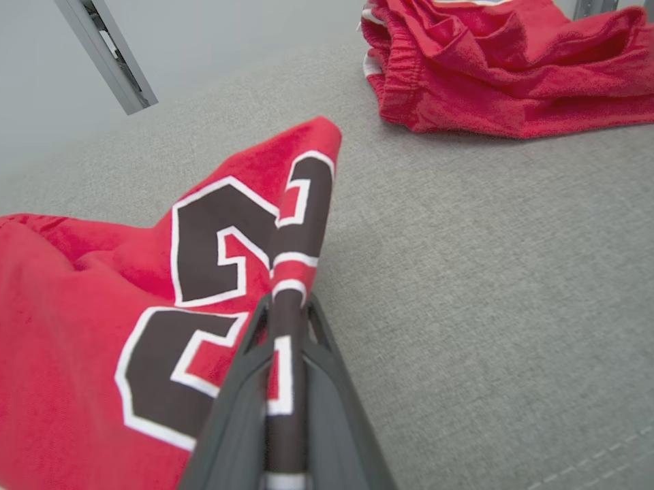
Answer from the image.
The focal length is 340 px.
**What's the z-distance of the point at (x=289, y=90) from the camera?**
296 mm

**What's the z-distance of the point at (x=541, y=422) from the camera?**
110 mm

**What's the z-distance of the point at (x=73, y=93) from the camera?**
571 mm

